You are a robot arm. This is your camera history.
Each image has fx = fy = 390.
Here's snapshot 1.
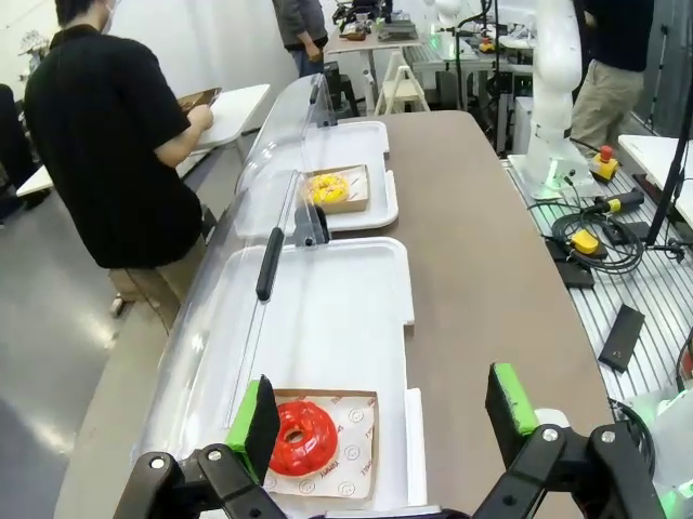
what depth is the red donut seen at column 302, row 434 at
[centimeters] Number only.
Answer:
41.9
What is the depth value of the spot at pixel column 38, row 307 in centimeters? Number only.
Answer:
206.1
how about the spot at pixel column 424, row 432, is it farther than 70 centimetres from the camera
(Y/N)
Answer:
N
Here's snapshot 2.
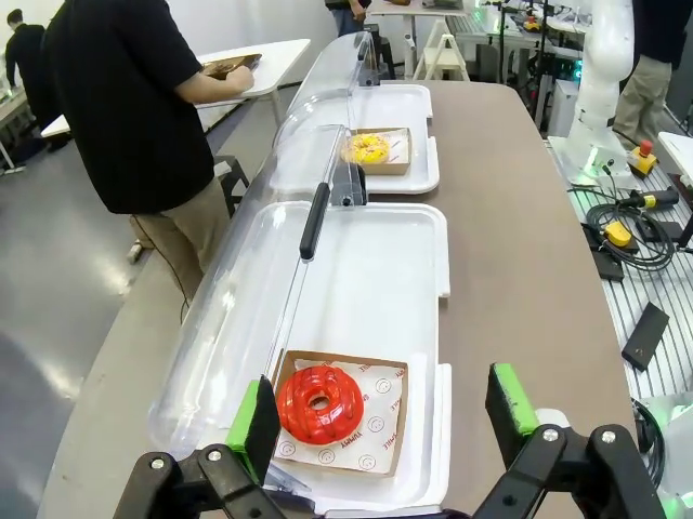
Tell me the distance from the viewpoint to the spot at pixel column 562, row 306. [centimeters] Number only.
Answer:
48.9
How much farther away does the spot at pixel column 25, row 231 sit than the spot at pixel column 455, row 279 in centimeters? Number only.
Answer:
180.8
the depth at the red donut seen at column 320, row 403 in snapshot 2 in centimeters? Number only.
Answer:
41.5
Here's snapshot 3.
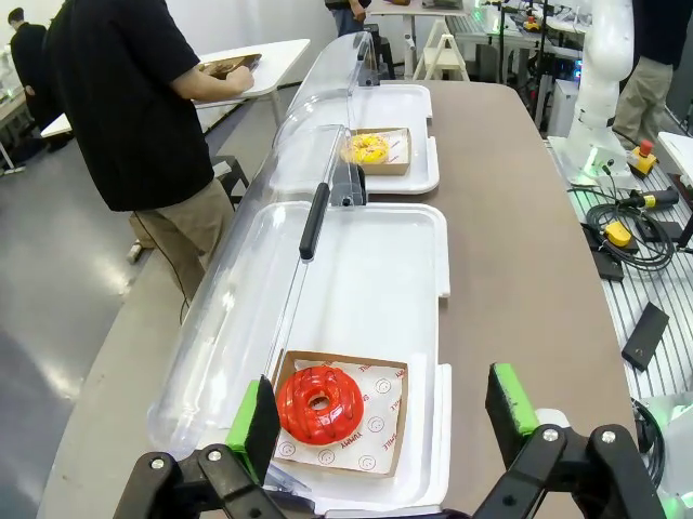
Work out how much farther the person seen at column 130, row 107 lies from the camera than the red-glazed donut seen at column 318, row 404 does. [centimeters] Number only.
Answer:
24.1
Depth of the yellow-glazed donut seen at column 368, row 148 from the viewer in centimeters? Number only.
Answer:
70.8
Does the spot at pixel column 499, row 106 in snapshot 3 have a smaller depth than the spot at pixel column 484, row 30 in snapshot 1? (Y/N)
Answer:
Y
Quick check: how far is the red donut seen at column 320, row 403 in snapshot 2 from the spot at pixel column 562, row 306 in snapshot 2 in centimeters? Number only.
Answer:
35.2
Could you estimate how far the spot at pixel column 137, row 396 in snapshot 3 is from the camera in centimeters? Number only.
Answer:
141.6
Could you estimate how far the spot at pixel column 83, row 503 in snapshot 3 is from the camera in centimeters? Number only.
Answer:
107.5
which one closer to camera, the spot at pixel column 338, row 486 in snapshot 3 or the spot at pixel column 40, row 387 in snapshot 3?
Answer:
spot at pixel column 338, row 486 in snapshot 3
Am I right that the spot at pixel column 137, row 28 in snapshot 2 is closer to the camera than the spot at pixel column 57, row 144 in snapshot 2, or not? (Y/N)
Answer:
Y
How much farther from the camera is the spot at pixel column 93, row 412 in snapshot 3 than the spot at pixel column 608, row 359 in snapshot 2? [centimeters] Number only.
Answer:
94.0
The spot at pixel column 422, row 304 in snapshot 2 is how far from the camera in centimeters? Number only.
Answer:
50.7
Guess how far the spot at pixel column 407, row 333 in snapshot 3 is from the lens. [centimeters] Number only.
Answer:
48.1
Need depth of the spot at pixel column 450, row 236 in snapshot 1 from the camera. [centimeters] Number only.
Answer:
66.1
